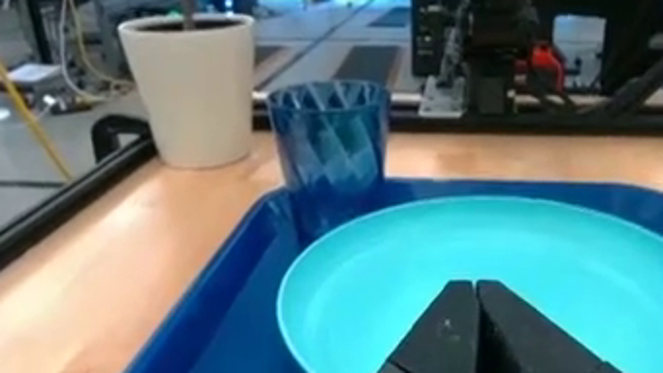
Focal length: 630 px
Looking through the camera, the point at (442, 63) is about 0.72 meters away.
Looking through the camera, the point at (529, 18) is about 0.68 meters away.
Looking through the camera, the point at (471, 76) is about 0.72 meters away.
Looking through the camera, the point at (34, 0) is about 4.12 meters away.
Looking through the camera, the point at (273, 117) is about 0.47 meters away.
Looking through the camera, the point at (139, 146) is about 0.69 meters away.
